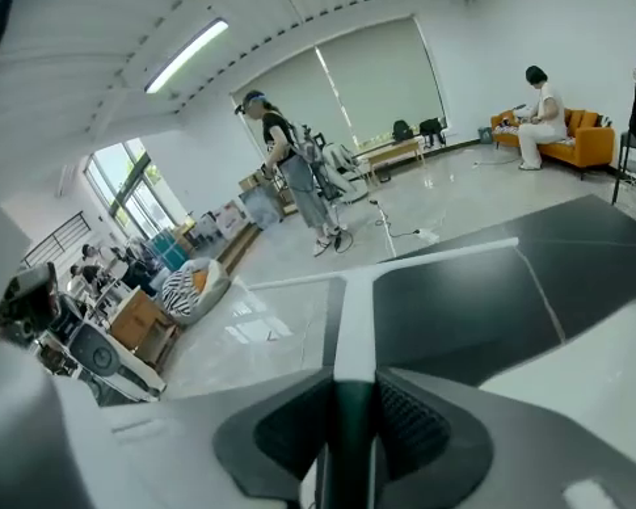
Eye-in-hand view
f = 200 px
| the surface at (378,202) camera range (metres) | 2.52 |
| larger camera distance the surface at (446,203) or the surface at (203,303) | surface at (203,303) |
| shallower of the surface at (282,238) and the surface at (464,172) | surface at (464,172) |
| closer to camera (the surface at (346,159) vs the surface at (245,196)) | surface at (346,159) |
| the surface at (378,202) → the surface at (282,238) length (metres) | 1.56 |
